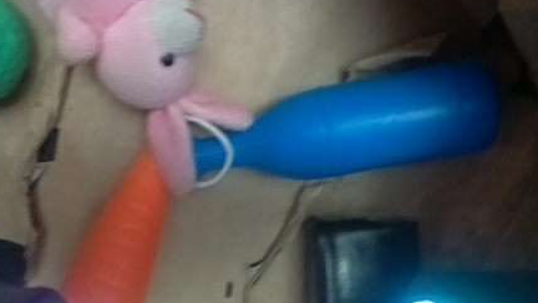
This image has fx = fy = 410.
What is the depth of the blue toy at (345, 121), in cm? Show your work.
Actual size ≈ 3.1 cm
Endpoints: (338, 85), (355, 172)
Apparent size = √((355 − 338)² + (172 − 85)²) = 89 px
Distance from the camera = focal length × actual size / apparent size = 410 × 3.1 / 89 = 14.3 cm
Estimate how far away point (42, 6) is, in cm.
11.8
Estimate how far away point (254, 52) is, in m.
0.161
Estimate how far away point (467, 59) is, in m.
0.137
